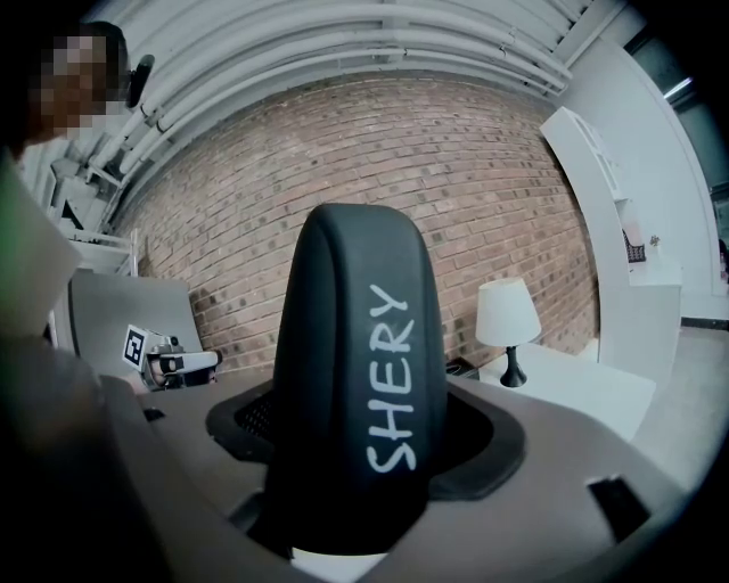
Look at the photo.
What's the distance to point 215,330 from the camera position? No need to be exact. Approximately 63 cm
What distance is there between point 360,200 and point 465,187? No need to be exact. Approximately 49 cm
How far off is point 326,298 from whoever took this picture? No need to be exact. Approximately 6 cm
